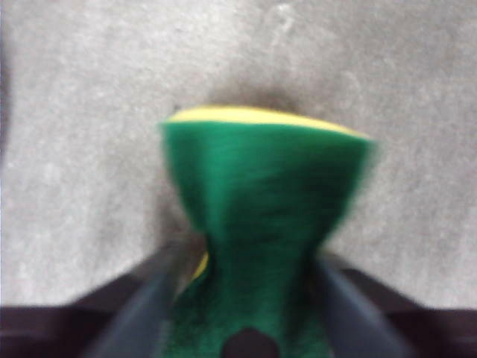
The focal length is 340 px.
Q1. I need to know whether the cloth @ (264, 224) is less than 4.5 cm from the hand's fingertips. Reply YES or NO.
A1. YES.

